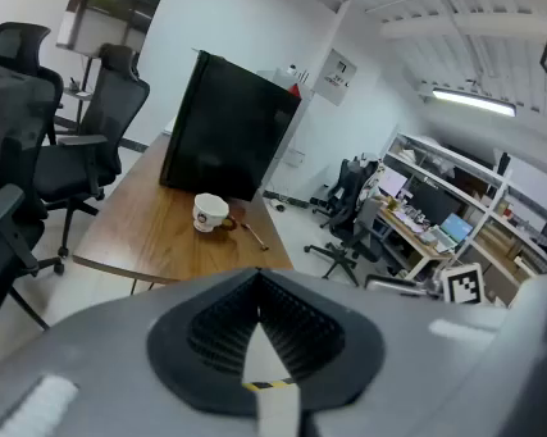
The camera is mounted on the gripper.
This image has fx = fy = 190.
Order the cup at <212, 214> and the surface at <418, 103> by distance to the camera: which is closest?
The cup at <212, 214>.

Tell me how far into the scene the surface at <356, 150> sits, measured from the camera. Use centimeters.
Approximately 277.4 centimeters.

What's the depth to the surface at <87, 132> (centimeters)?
Approximately 82.6 centimeters.

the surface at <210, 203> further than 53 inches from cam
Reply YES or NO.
NO.

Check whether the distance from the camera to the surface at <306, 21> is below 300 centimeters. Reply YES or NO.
YES.

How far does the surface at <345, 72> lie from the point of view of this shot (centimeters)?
Approximately 195.0 centimeters.

